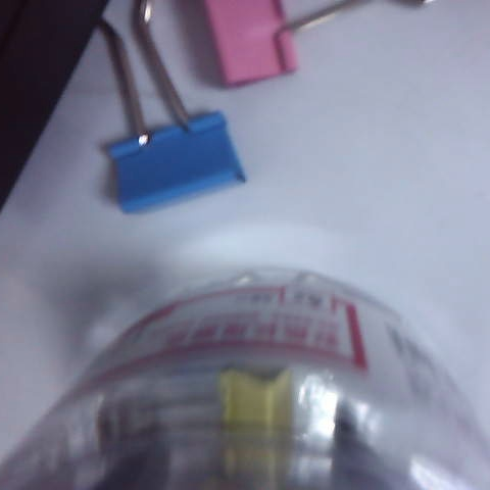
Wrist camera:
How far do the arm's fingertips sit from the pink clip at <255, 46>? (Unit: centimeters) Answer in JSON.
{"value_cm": 7.6}

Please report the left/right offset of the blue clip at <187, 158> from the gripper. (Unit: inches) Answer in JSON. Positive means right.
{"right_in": -0.5}

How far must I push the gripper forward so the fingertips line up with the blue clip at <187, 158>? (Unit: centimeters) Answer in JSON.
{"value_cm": 2.7}

